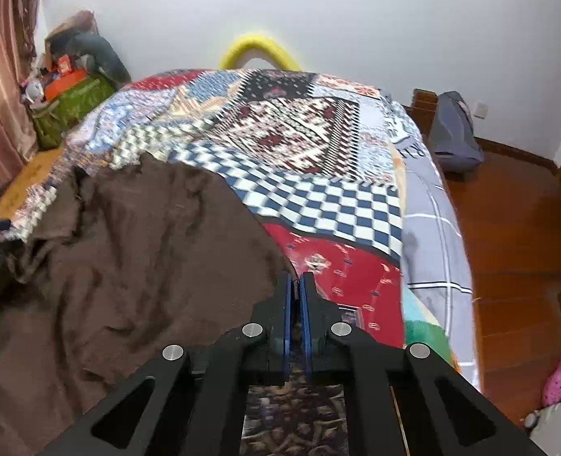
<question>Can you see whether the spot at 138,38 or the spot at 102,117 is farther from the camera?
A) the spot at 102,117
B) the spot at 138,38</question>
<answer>B)</answer>
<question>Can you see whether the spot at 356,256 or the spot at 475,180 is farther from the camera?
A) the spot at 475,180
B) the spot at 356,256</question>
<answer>A)</answer>
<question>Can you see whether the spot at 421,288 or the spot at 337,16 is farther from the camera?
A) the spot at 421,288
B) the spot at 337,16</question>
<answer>B)</answer>
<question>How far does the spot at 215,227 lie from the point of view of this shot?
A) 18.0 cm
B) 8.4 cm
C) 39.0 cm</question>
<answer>A)</answer>
